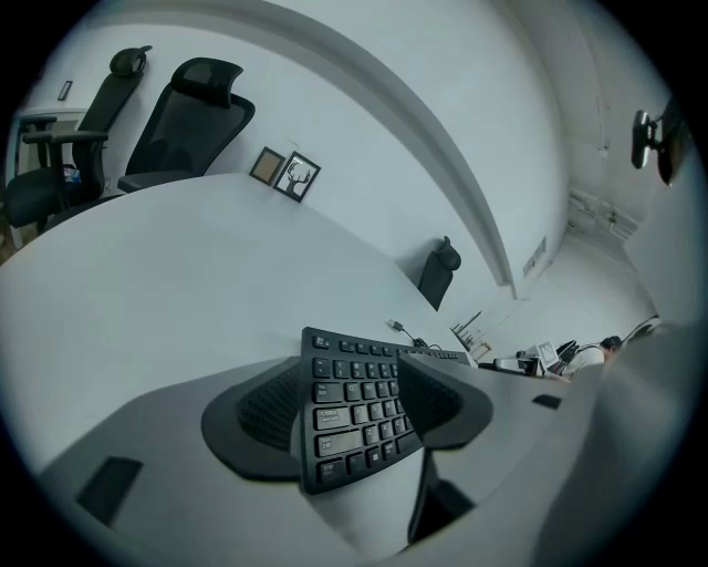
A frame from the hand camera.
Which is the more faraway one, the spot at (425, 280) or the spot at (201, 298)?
The spot at (425, 280).
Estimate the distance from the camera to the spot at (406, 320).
40.6cm.
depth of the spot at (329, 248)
45.8cm.
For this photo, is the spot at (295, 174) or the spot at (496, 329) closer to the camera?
The spot at (295, 174).
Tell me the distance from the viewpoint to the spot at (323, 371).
12.1cm.
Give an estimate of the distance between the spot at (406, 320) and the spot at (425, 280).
68.2cm.
